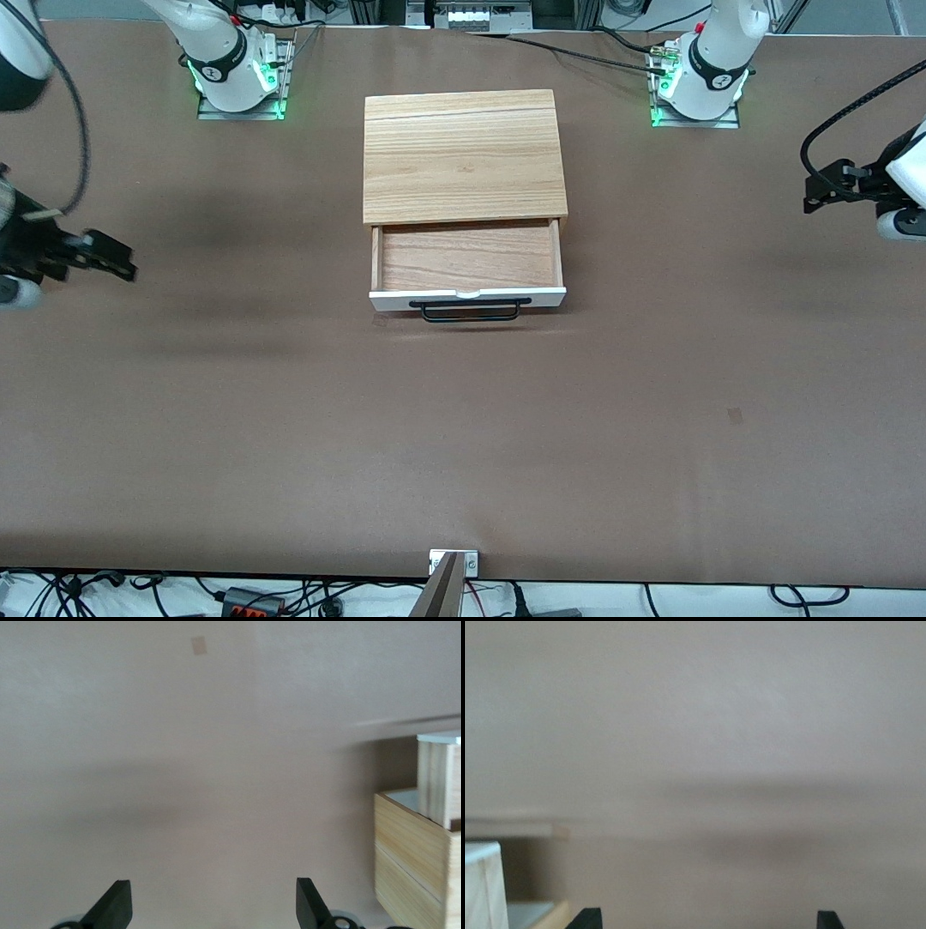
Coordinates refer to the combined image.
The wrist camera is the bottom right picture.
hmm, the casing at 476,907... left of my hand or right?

left

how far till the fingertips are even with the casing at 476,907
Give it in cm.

~23.7 cm

